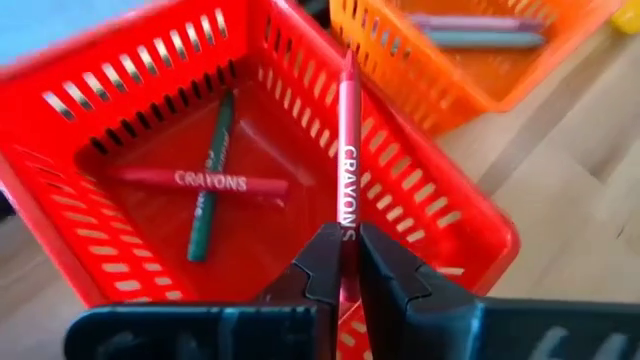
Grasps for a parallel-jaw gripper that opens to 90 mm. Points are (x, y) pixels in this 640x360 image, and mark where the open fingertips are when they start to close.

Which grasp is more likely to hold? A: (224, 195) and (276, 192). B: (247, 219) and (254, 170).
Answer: B

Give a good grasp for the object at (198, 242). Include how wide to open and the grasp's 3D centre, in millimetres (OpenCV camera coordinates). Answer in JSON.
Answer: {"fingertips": [[237, 228], [256, 161]], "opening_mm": 34, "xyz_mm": [-35, 5, 150]}

